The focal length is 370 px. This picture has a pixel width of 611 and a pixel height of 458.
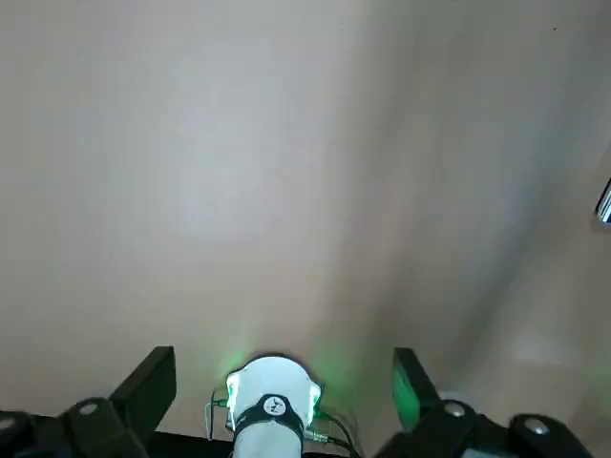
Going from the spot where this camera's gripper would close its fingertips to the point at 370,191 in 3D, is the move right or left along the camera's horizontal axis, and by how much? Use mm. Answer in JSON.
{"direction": "right", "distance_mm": 112}

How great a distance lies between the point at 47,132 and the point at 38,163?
55mm

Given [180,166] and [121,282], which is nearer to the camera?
[180,166]

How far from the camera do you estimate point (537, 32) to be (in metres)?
0.519

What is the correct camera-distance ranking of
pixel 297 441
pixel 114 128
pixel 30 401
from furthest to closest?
1. pixel 30 401
2. pixel 297 441
3. pixel 114 128

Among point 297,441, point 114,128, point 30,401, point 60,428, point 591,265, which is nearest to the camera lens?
point 60,428

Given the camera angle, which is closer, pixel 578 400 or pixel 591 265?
pixel 591 265

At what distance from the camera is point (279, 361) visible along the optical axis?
0.716 metres

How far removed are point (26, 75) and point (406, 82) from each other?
1.823 ft

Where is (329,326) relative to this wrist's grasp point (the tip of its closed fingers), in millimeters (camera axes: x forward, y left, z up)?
(545, -51, -125)

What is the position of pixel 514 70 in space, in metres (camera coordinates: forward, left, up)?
(0.537, -0.303, 0.240)

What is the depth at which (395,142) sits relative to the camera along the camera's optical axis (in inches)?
22.62

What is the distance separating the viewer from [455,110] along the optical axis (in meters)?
0.557

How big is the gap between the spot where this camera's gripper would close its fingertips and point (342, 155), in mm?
464

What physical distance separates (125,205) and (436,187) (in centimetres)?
51.2

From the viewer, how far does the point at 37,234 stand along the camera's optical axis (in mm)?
629

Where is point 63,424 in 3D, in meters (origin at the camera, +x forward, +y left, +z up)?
(0.092, 0.061, -0.048)

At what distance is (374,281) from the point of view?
0.666m

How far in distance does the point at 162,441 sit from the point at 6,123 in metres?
0.690

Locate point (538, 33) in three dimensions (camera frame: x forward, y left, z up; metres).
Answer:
(0.519, -0.328, 0.284)

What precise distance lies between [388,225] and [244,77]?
0.324m

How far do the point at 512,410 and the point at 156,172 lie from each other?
0.852 metres

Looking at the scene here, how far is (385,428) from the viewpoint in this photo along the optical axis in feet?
2.629

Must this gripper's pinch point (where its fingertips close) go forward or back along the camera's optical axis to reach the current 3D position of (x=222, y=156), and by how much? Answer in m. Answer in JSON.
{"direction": "forward", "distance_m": 0.426}

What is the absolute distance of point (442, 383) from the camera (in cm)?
75.3

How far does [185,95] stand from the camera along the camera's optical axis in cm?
54.8

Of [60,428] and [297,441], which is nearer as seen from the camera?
[60,428]
